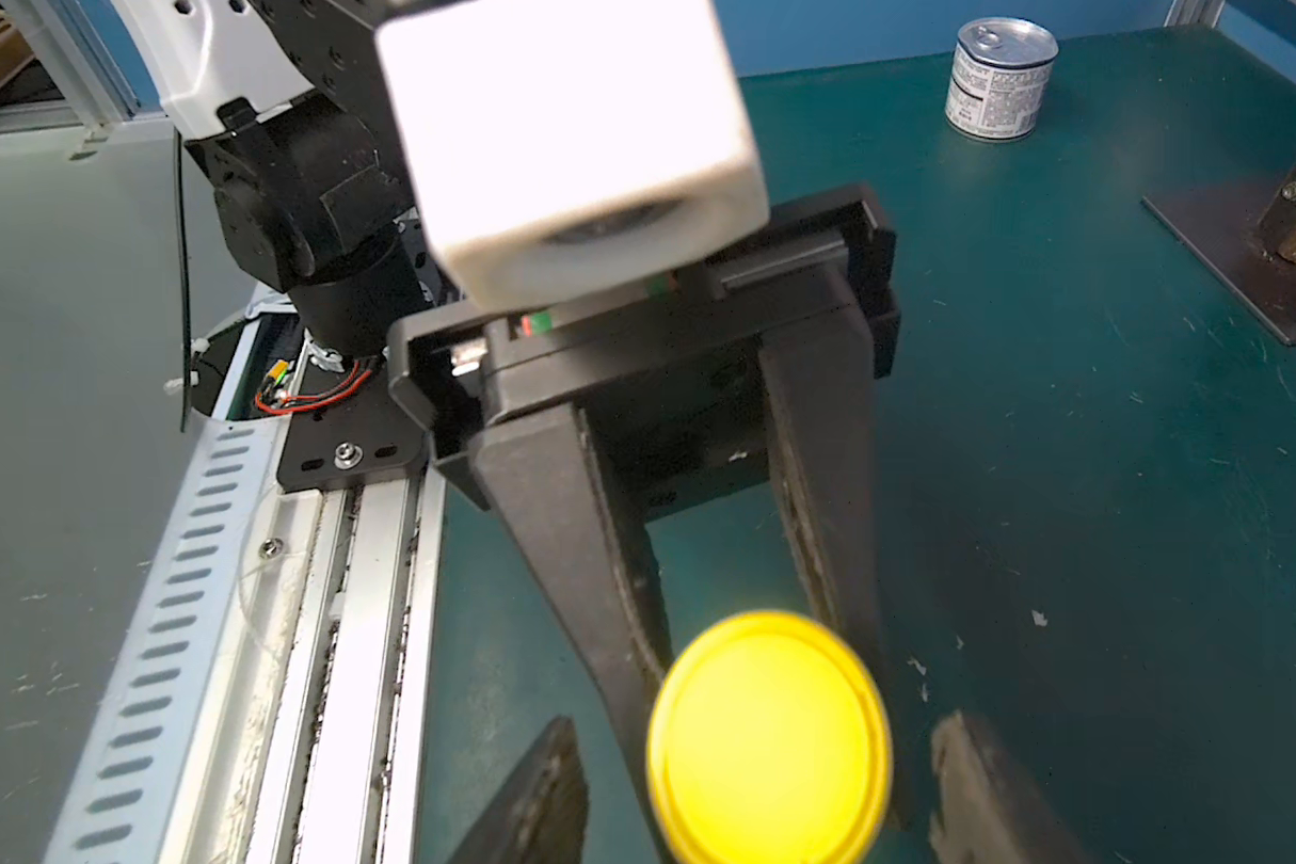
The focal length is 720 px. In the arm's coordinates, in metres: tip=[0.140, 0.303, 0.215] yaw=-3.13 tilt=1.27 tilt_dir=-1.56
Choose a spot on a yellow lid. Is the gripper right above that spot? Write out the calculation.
Yellow lid: pixel (768, 755)
Going straight down, the gripper lands at: (751, 768)
Offset right in the image ≈ 0.002 m
Offset up in the image ≈ 0.001 m
Image right, in the arm's axes = (cos(yaw), sin(yaw)) = (cos(-3.13), sin(-3.13)) = (-1.000, -0.012)
Image up, in the arm's axes = (-sin(yaw), cos(yaw)) = (0.012, -1.000)
Move = offset right · image right + offset up · image up = 0.002 · (-1.000, -0.012) + 0.001 · (0.012, -1.000) = (-0.002, -0.001) m
Goal = tip + move = (0.140, 0.303) + (-0.002, -0.001) = (0.138, 0.302) m
Distance to move = √((-0.002)² + (-0.001)²) = 0.002 m
Lined up (within 0.02 m)? 0.002 < 0.02, so yes
